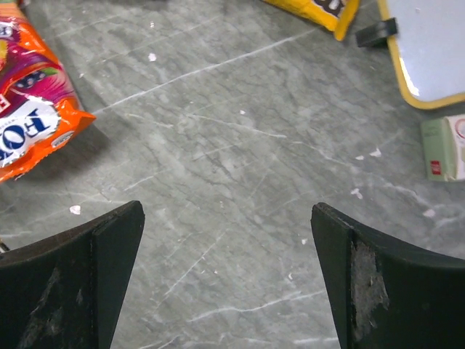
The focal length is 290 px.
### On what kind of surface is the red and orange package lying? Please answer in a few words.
On a grey, marble-patterned surface.

### Determine the axial distance between the fingertips and the point at column 443, row 149. Roughly is fine. Answer in a sentence.
Projected onto the approach axis, the distance from the fingertips to the point at column 443, row 149 comes to 0.08m.

### Gripper needs to go left or right to reach the point at column 443, row 149? Answer in a sentence.
To center on the point at column 443, row 149, the arm must translate right.

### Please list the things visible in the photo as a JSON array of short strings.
["red and orange package", "partly visible yellow package", "pale object with a yellow rim", "pale green and beige box-like object", "two black gripper fingers", "grey marble-patterned surface"]

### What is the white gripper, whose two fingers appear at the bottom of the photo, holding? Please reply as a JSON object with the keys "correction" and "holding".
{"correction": "The gripper fingers are black, not white.", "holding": "nothing"}

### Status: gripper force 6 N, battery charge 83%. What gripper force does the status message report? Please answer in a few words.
6 N.

